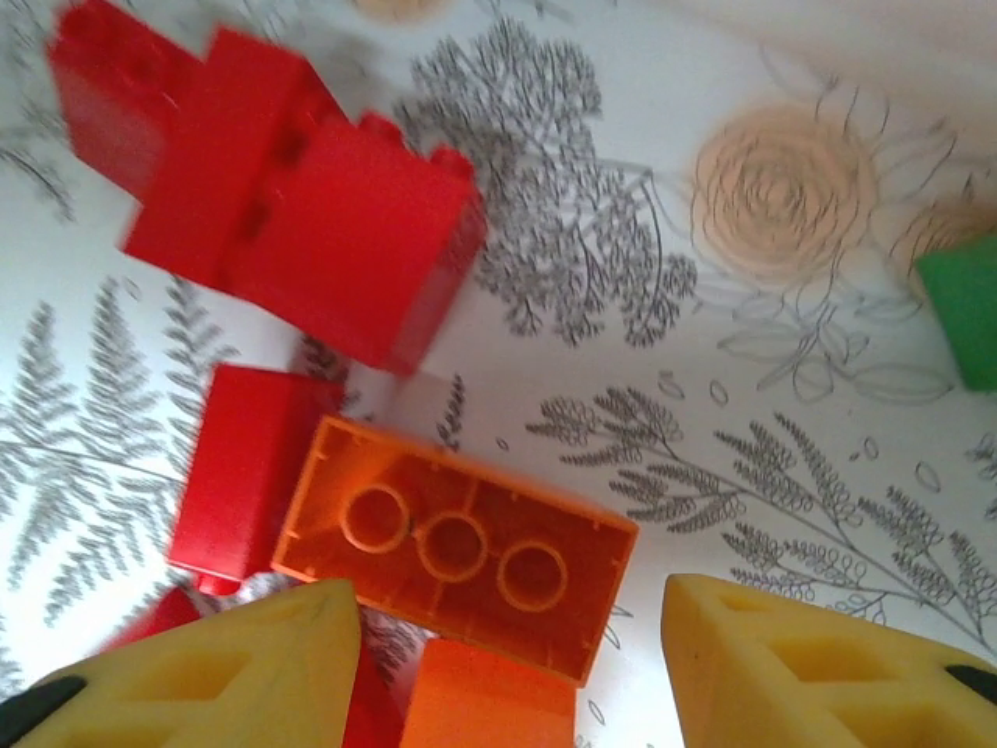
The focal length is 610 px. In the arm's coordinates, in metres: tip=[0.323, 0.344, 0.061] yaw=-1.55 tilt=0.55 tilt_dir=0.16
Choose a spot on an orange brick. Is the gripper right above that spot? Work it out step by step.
Orange brick: at (461, 544)
Spot straight below the gripper: (519, 574)
Error right in the picture: about -0.012 m
Error up in the picture: about 0.004 m
Picture right, in the arm's axes = (cos(yaw), sin(yaw)) = (cos(-1.55), sin(-1.55)) = (0.021, -1.000)
Picture up, in the arm's axes = (-sin(yaw), cos(yaw)) = (1.000, 0.021)
Move = error right * picture right + error up * picture up = -0.012 * (0.021, -1.000) + 0.004 * (1.000, 0.021) = (0.004, 0.012) m
Goal = tip + move = (0.323, 0.344) + (0.004, 0.012) = (0.327, 0.356) m
Length of the move = sqrt(0.004^2 + 0.012^2) = 0.013 m
Lined up (within 0.02 m)? 0.013 < 0.02, so yes
